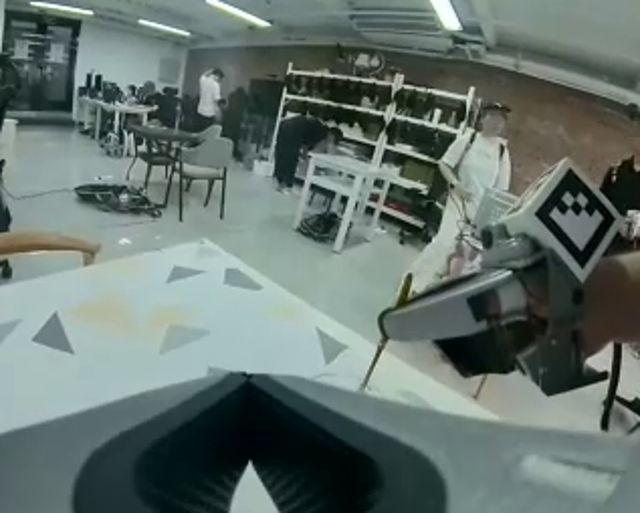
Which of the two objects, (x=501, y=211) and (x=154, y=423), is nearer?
(x=154, y=423)

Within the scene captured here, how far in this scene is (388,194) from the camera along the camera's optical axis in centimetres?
440.7

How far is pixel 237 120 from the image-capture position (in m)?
4.909

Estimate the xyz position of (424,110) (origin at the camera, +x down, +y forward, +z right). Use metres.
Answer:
(-1.832, 3.719, 1.414)

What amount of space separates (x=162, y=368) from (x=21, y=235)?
57.9cm

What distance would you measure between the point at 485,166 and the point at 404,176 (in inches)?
79.00

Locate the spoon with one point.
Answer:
[380, 348]

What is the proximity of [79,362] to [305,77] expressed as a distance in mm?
5000

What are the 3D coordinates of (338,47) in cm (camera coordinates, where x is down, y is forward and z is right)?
(-314.0, 410.3, 40.9)

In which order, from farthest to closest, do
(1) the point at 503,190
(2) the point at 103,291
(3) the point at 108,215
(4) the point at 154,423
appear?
(1) the point at 503,190
(3) the point at 108,215
(2) the point at 103,291
(4) the point at 154,423

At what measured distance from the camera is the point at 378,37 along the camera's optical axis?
3807 mm

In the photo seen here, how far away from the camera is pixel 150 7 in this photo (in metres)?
3.684

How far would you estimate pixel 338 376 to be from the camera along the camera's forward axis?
0.393 meters

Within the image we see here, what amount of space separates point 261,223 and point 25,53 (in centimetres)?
518.9

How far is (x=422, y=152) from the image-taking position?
12.758 feet

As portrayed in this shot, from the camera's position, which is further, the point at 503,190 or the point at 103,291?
the point at 503,190

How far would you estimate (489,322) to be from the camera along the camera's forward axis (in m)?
0.215

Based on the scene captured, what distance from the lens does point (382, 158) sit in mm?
4282
